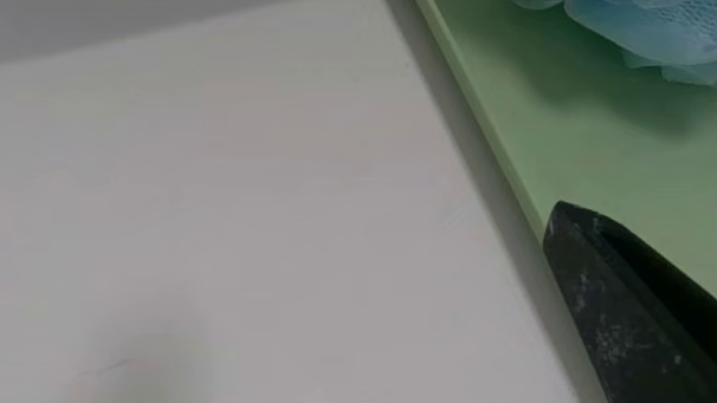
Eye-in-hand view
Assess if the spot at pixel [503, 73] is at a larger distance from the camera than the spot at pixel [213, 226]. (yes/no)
yes

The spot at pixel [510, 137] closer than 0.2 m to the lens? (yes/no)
no

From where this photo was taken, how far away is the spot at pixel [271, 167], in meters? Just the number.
0.277

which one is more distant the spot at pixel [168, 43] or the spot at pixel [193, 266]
spot at pixel [168, 43]

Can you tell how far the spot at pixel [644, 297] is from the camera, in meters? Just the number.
0.106

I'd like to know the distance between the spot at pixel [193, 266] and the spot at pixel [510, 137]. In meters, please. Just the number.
0.126

